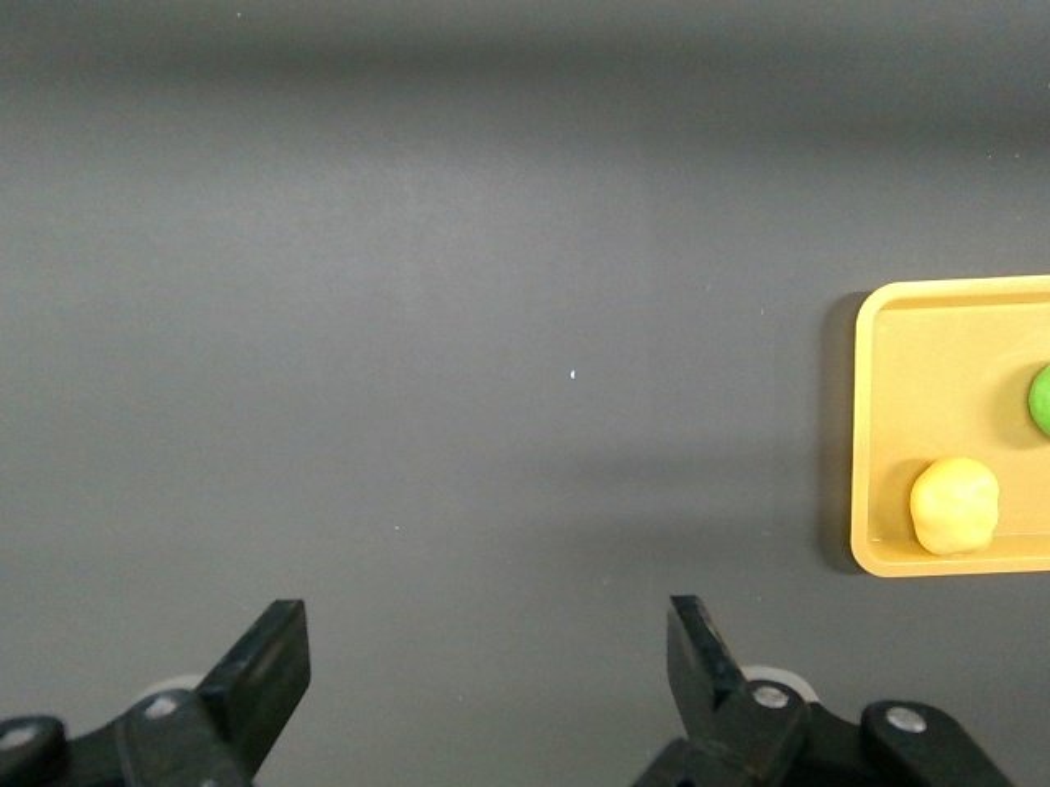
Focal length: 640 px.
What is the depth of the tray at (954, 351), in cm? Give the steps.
Real size ≈ 26.1 cm
Opposite edges: (950, 281), (950, 573)
Apparent size = 573 - 281 = 292 px
Depth = focal length × real size / apparent size = 640 × 26.1 / 292 = 57.2 cm
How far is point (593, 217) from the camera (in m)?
0.557
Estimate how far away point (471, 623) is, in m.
0.609
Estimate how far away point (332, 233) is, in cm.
56.1
